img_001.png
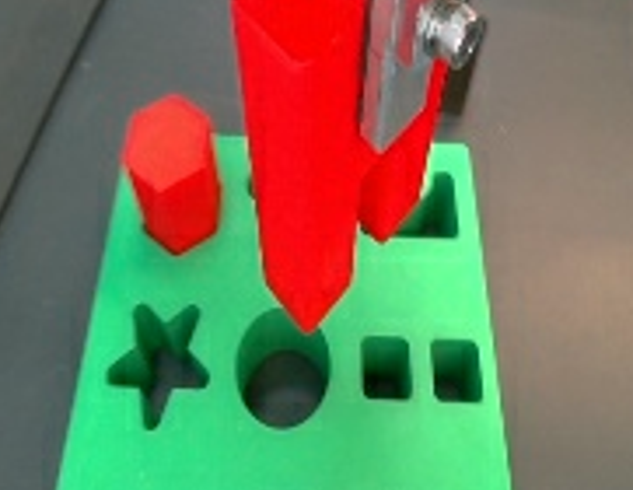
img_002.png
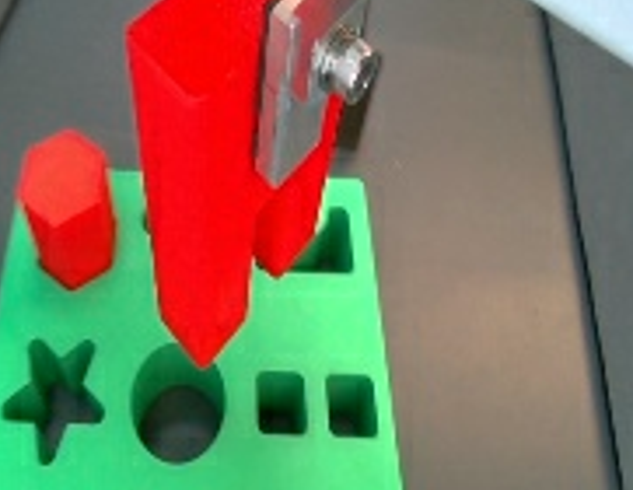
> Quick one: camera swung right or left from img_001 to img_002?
right
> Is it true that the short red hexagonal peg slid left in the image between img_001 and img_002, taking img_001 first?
yes
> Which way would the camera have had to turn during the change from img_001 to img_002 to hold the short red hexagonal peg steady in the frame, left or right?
left
